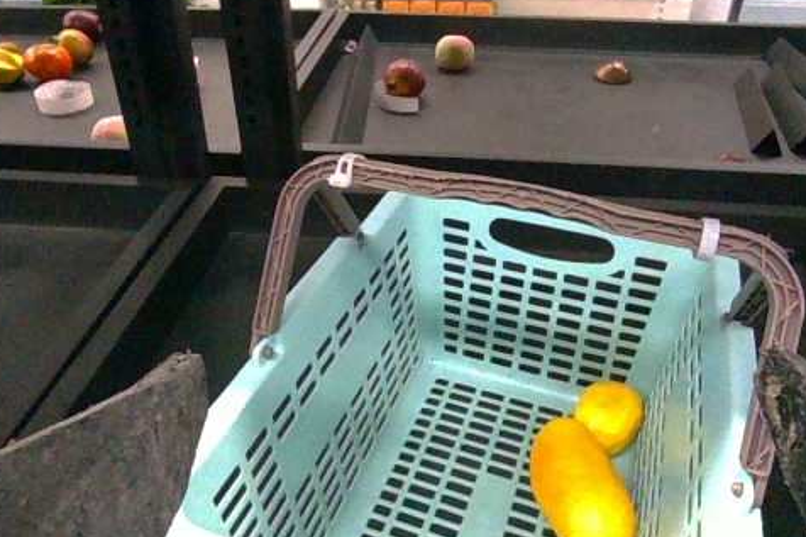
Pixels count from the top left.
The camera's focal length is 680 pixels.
Operator: If you stretched a string from the yellow mango near column 581, row 498 straight to the lemon near column 610, row 415, how long would it be? Report lengths in millimeters.
Robot: Approx. 93 millimetres.
Operator: Estimate depth: the yellow mango near column 581, row 498. Report lengths in millimeters.
Robot: Approx. 495 millimetres.
Operator: If I'm looking through this camera, how far away is the lemon near column 610, row 415? Report lengths in millimeters.
Robot: Approx. 567 millimetres.
Operator: The lemon near column 610, row 415: how wide? Report lengths in millimeters.
Robot: Approx. 56 millimetres.
